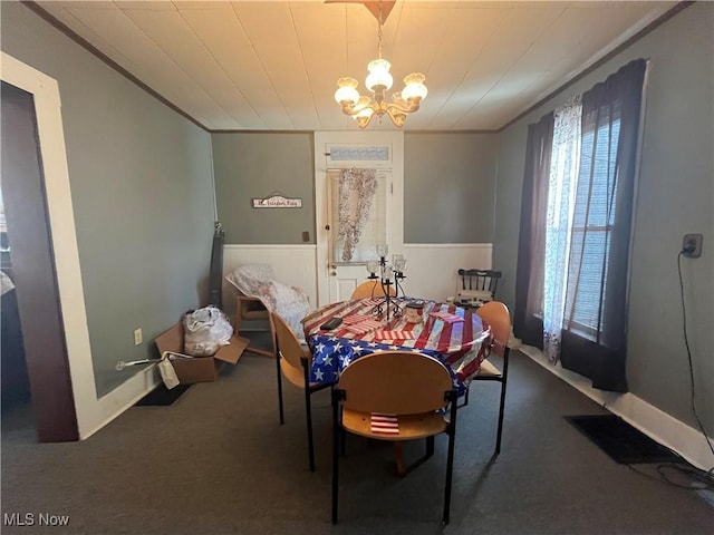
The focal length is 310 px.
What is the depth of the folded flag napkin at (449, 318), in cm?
189.7
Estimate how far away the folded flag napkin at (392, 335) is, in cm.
156.5
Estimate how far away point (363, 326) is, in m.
1.703
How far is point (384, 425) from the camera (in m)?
1.351
